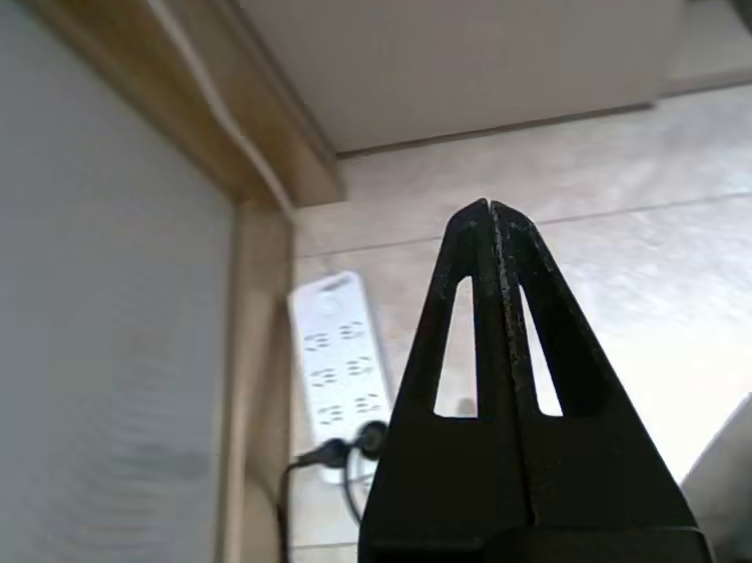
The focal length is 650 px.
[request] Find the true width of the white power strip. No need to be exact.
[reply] Just about 0.10 m.
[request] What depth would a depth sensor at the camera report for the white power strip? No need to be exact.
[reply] 0.73 m from the camera.
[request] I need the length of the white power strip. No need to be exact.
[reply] It comes to about 0.18 m.
